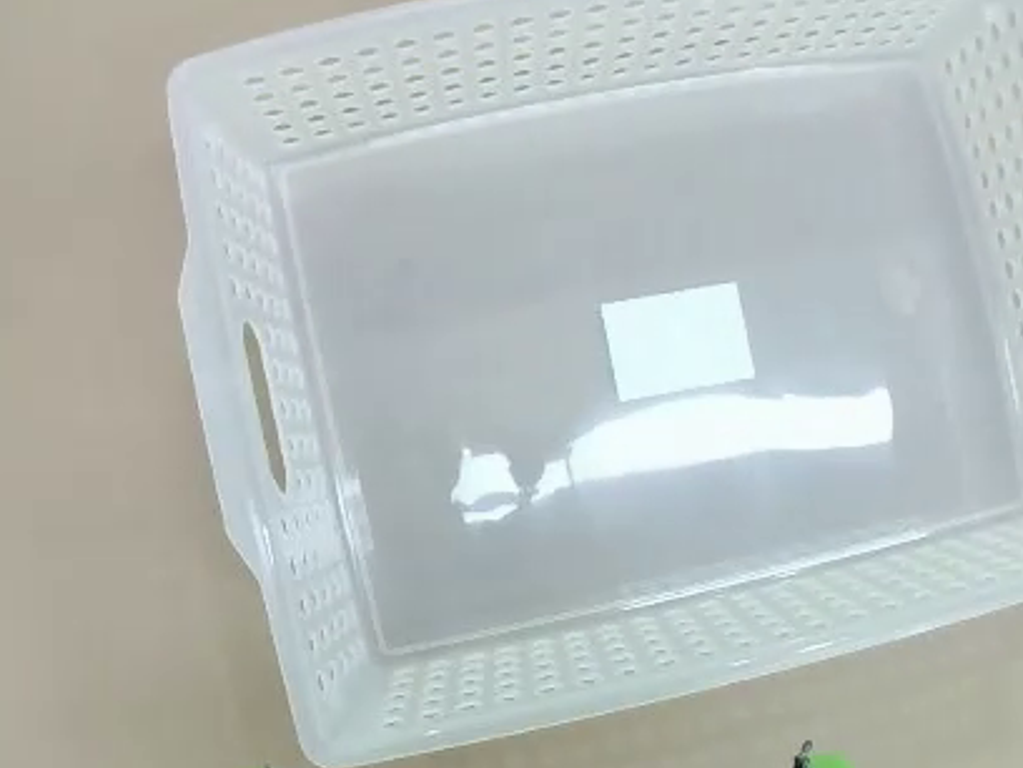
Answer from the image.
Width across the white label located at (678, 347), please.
approx. 3.6 centimeters
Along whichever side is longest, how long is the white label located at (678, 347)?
approx. 5.1 centimeters
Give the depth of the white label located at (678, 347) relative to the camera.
approx. 31.6 centimeters
